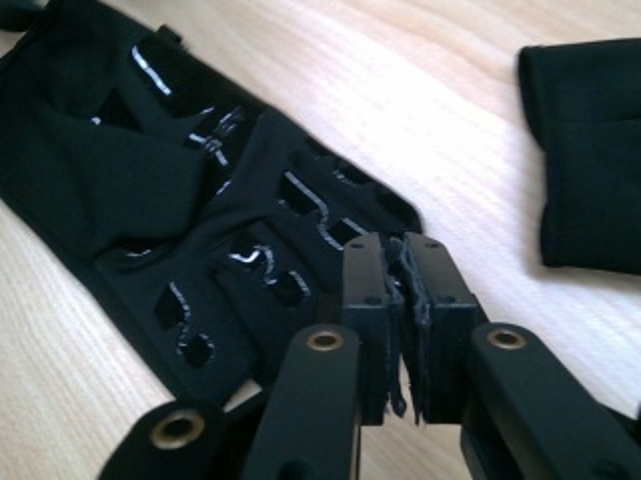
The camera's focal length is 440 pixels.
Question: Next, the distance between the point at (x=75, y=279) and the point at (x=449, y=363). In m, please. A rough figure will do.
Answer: It's about 0.15 metres.

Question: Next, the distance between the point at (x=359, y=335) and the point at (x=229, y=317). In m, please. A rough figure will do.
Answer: It's about 0.07 metres.

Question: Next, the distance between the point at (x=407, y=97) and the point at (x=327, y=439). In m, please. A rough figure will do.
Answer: It's about 0.15 metres.

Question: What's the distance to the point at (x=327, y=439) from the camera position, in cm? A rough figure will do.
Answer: It's 5 centimetres away.

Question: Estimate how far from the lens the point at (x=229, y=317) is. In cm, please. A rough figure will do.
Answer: Estimated at 14 centimetres.

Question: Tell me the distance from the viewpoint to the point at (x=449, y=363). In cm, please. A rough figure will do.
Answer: Around 8 centimetres.

